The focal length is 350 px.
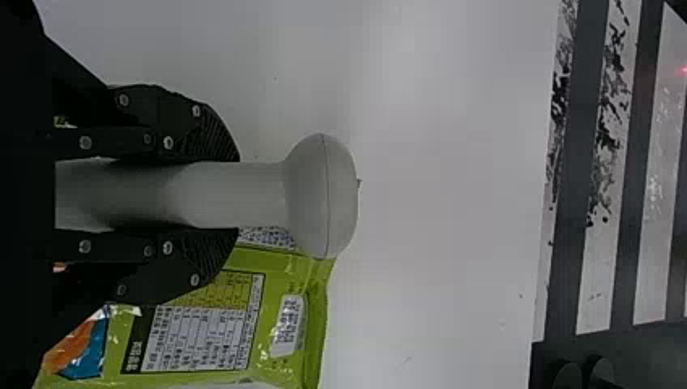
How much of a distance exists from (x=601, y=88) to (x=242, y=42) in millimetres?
2422

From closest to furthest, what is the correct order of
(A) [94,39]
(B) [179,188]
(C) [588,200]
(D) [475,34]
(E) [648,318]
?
(B) [179,188]
(A) [94,39]
(D) [475,34]
(C) [588,200]
(E) [648,318]

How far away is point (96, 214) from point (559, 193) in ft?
6.85

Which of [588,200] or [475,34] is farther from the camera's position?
[588,200]

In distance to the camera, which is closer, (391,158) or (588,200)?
(391,158)

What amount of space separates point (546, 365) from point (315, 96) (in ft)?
7.02

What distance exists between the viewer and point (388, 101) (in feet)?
1.09

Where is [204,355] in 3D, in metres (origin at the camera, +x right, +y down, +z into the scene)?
(-0.081, 0.092, 0.198)

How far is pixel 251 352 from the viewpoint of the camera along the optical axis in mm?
212

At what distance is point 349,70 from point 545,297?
1933 millimetres

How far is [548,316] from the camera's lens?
184.0 centimetres

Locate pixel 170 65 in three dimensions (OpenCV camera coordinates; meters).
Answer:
(-0.121, -0.086, 0.237)

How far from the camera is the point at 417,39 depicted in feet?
1.14

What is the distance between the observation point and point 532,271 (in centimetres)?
45.8

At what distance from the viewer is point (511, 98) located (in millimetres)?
426

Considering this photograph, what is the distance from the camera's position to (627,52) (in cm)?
219.5

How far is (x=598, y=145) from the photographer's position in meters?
2.05

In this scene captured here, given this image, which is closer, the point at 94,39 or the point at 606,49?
the point at 94,39

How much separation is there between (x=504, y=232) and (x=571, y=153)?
1.81m

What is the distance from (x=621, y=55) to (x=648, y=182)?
911 mm

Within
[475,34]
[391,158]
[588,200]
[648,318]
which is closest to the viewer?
[391,158]

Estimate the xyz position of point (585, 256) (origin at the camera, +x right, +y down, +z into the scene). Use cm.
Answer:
(136.7, 37.0, 201.7)

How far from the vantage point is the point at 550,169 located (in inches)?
70.88
